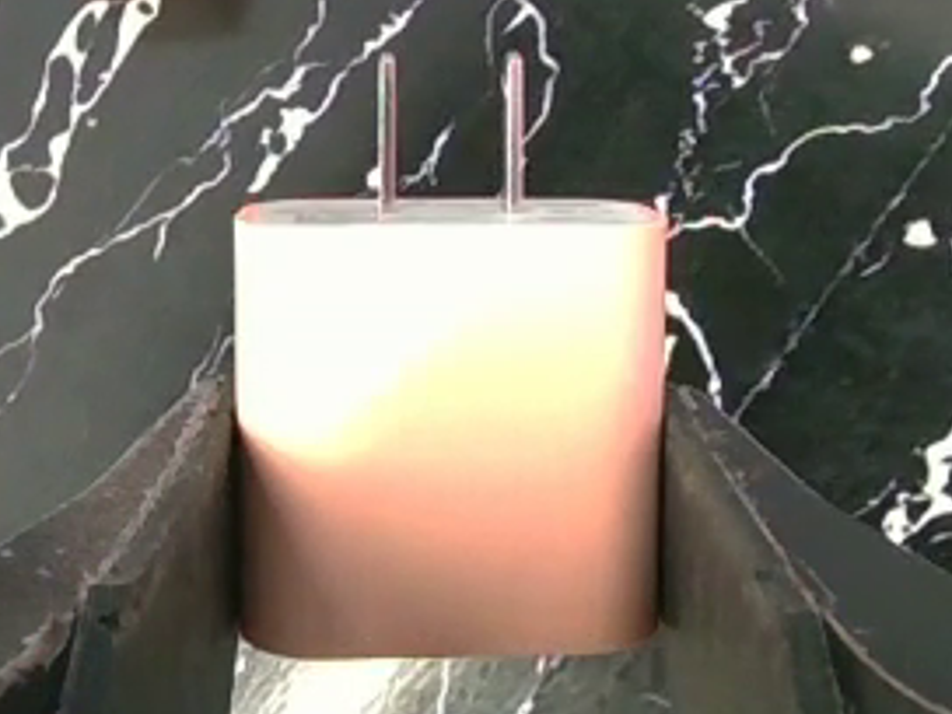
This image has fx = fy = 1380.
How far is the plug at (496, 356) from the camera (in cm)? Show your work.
Actual span ≈ 4.0 cm
Edges: (236, 356), (663, 356)
Apparent span = 663 - 236 = 427 px
Depth = focal length · actual span / apparent span = 1380 · 4.0 / 427 = 12.9 cm
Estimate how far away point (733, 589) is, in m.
0.103
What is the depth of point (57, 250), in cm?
38.2
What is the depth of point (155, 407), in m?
0.356
